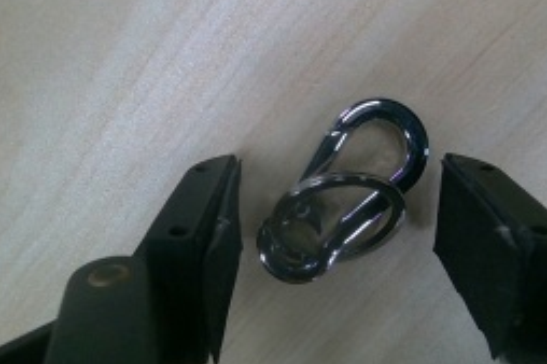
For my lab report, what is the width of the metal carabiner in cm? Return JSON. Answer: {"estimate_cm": 2.3}
